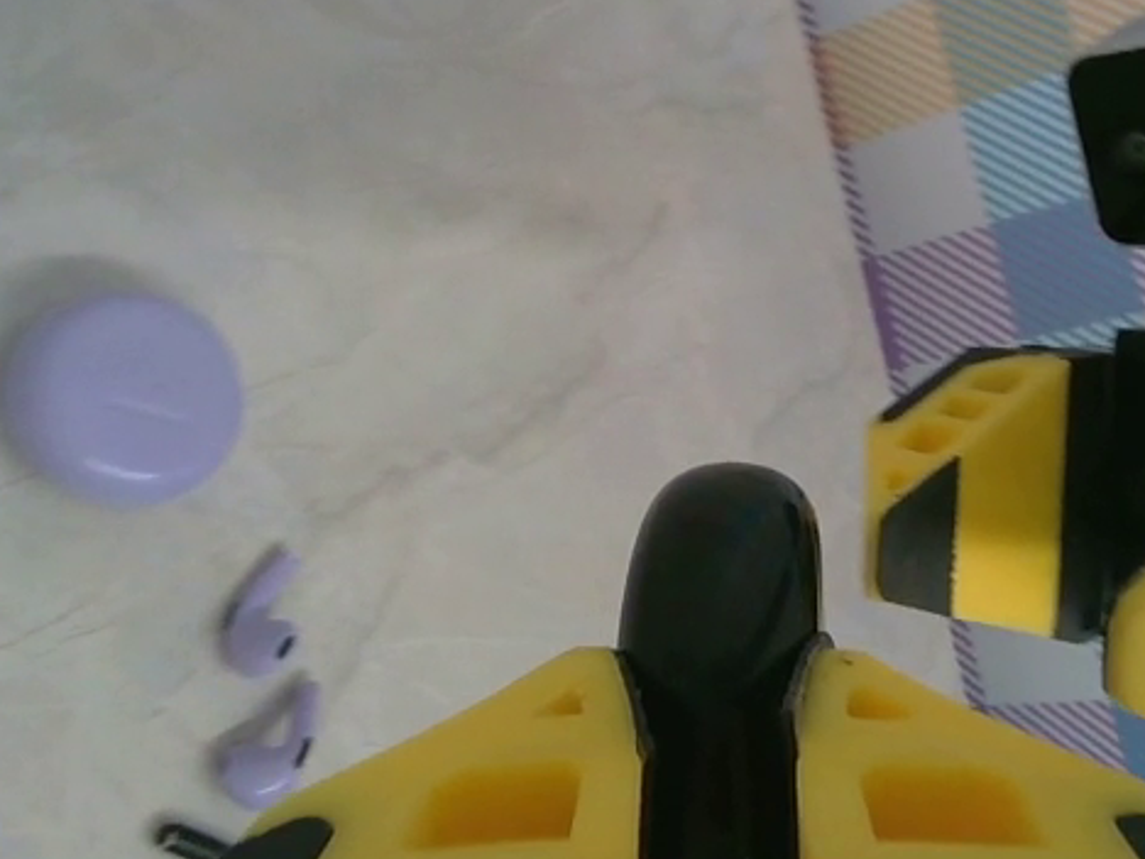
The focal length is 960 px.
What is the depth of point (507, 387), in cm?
34.1
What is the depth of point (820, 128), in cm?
66.0
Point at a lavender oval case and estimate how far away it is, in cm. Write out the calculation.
Pixel: (121, 383)
Opposite edges: (123, 294), (123, 505)
Apparent span = 505 - 294 = 211 px
Actual span: about 4.7 cm
Depth = focal length * actual span / apparent span = 960 * 4.7 / 211 = 21.4 cm
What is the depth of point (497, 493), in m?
0.33
